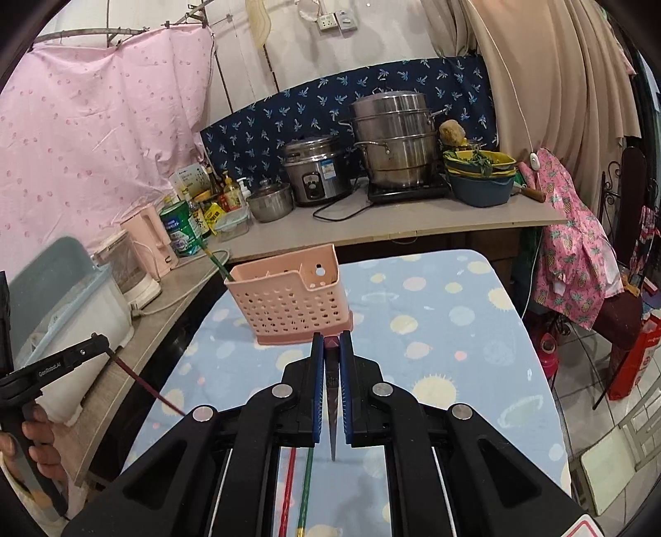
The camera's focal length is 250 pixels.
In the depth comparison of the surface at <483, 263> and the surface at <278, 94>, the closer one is the surface at <483, 263>.
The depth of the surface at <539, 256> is 66.7cm.
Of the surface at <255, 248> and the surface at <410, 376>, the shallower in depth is the surface at <410, 376>.
